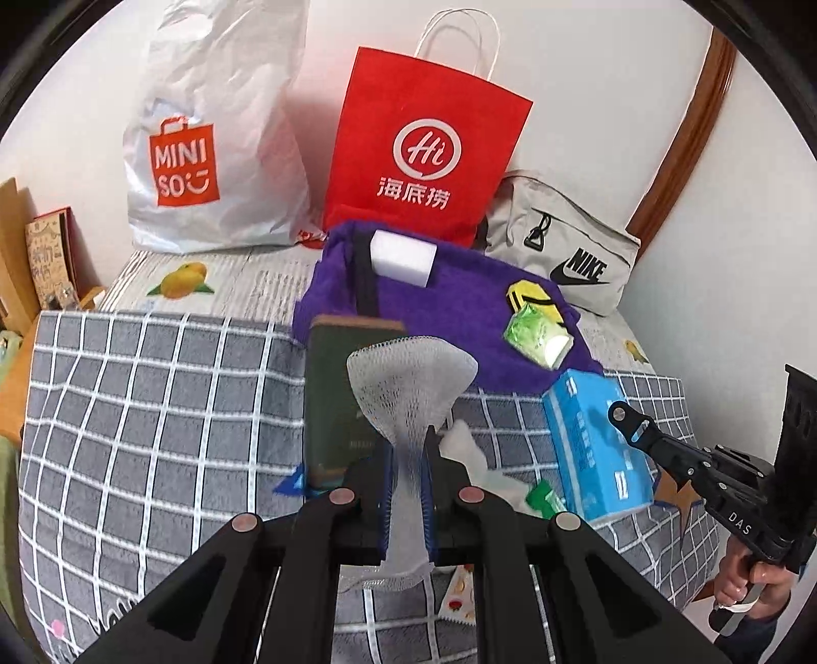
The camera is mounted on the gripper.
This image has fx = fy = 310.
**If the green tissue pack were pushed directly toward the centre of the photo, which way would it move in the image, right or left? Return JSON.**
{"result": "left"}

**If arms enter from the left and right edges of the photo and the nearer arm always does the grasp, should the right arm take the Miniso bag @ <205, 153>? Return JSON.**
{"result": "no"}

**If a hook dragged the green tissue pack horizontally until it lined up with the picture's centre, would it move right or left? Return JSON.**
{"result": "left"}

